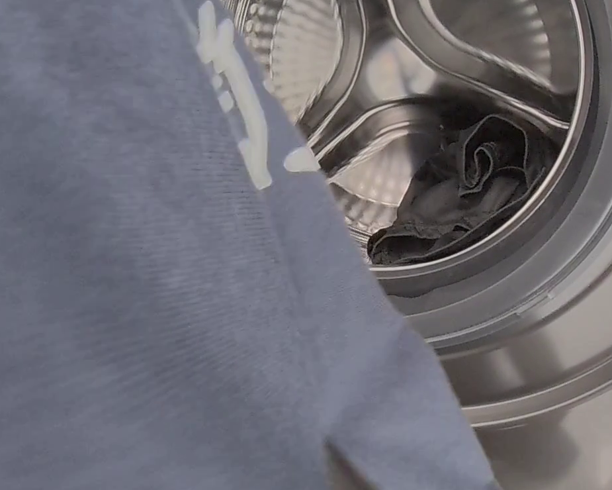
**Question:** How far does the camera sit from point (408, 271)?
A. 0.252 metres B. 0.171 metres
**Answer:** A

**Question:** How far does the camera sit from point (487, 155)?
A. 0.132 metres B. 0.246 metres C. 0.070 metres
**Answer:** B

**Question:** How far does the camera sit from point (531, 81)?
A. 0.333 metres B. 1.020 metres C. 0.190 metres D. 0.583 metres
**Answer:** A

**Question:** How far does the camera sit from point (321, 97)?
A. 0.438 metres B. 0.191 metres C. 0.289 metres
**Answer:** A

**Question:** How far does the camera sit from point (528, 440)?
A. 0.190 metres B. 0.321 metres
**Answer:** A

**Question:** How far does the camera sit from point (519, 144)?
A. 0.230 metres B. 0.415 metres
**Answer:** A

